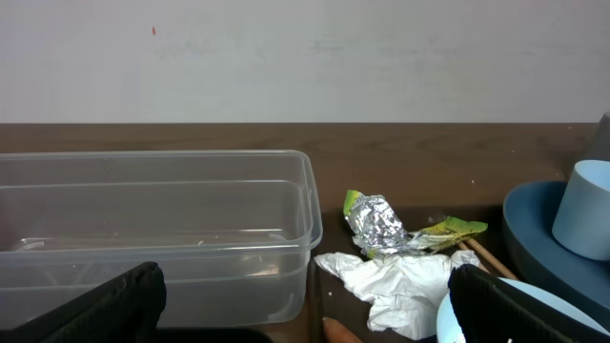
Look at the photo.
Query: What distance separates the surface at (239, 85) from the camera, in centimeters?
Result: 54.9
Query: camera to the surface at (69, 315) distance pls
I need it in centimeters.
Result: 6.4
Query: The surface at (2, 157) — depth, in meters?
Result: 0.279
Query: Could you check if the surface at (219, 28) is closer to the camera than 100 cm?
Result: Yes
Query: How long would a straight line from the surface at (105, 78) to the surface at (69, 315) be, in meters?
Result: 0.576
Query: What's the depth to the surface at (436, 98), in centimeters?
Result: 60.0
